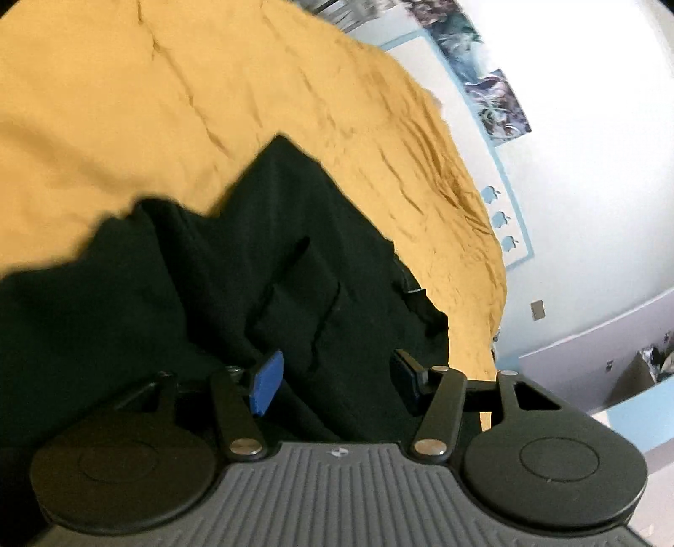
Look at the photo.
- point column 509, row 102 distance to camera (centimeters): 142
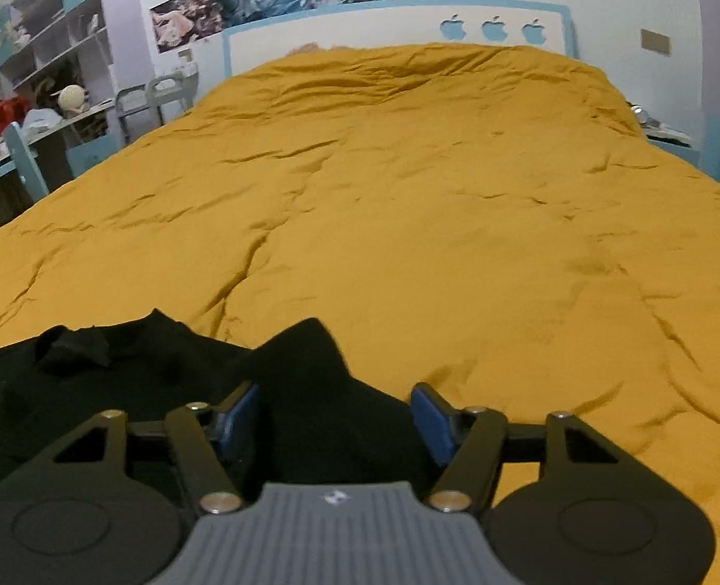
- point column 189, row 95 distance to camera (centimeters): 162
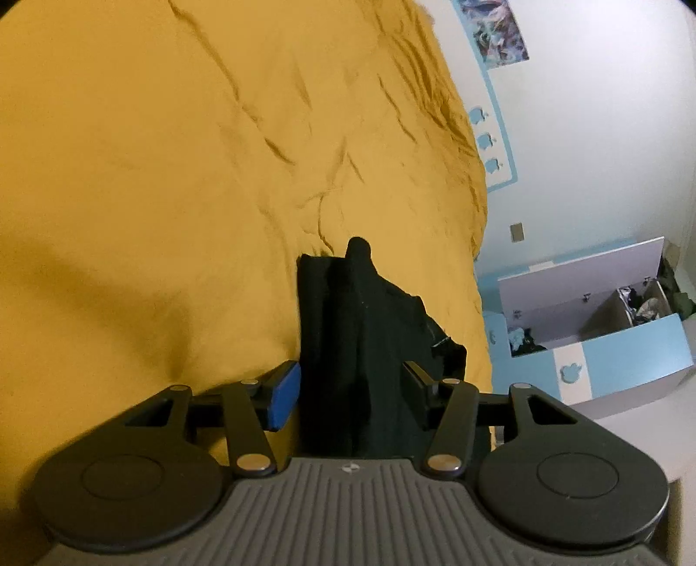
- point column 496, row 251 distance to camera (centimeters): 230
